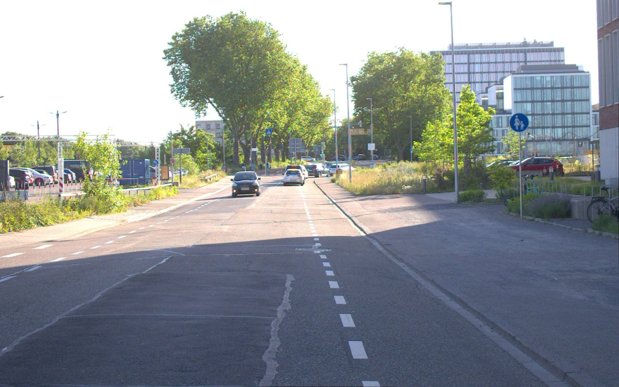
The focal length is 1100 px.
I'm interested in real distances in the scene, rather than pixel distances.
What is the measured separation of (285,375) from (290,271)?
9.83 meters

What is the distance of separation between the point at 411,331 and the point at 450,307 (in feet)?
8.57

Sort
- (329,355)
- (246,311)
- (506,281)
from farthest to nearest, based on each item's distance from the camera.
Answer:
(506,281) > (246,311) > (329,355)

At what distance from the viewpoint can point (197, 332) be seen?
35.2ft

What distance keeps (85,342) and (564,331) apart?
4.64 metres

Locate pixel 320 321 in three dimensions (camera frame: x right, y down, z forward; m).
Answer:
(0.14, 1.40, 11.89)

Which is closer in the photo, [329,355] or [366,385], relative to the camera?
[366,385]

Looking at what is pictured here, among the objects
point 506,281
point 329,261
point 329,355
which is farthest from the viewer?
point 329,261

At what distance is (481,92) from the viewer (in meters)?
68.6

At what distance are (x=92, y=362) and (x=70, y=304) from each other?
15.2 ft

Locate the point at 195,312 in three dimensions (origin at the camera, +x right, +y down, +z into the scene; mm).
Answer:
(-1217, 1327, 12059)

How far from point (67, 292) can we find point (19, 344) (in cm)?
474

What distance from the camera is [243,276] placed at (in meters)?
16.6

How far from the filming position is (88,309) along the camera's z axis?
41.0 feet

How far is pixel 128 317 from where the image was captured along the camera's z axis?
11606mm

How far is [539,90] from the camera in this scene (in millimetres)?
33956

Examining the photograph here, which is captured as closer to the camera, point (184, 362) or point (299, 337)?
point (184, 362)

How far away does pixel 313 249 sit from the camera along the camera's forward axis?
24.4 metres

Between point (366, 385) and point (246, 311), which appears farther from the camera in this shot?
point (246, 311)

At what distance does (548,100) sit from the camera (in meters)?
33.9

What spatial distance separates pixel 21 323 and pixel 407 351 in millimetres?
4212

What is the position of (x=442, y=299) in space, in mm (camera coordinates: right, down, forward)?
(1823, 1472, 14875)

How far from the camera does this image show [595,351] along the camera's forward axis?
31.6ft
